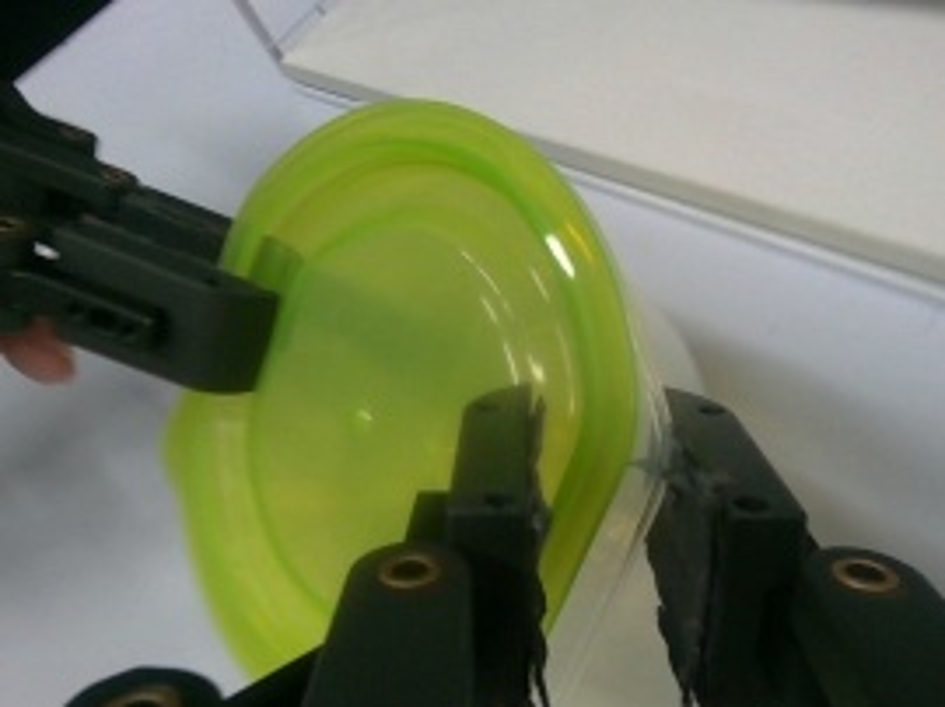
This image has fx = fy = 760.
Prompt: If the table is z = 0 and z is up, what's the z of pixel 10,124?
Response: 0.09 metres

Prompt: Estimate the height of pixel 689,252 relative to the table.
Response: 0.00 metres

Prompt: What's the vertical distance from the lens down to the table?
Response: 0.16 metres

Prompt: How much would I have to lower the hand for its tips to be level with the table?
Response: 0.07 metres

